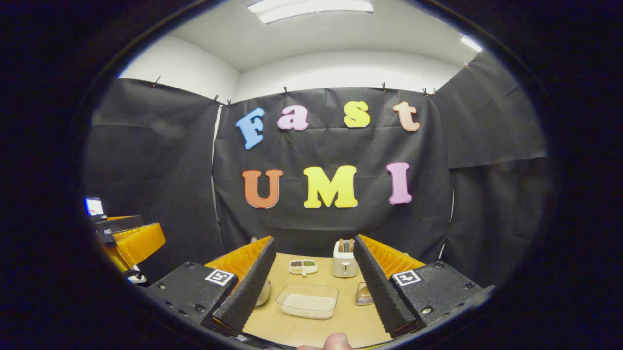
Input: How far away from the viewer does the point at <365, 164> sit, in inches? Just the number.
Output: 41.2
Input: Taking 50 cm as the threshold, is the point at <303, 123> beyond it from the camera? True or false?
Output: true
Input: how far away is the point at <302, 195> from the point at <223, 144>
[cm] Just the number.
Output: 85.2
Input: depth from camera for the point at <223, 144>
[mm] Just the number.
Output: 1172
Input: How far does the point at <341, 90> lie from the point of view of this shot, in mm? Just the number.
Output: 1125
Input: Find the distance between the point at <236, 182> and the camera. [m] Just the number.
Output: 1.151
